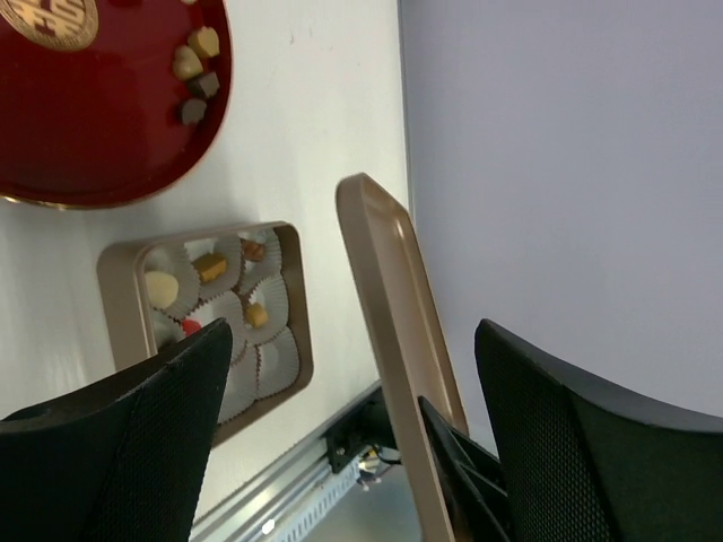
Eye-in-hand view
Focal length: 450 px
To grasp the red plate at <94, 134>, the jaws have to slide left.
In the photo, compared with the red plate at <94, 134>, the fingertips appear lower.
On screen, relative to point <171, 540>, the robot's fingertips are higher.
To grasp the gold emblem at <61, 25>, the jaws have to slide left.
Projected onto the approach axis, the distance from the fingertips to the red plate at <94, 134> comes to 22 centimetres.
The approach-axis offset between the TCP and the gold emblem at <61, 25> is 26 centimetres.
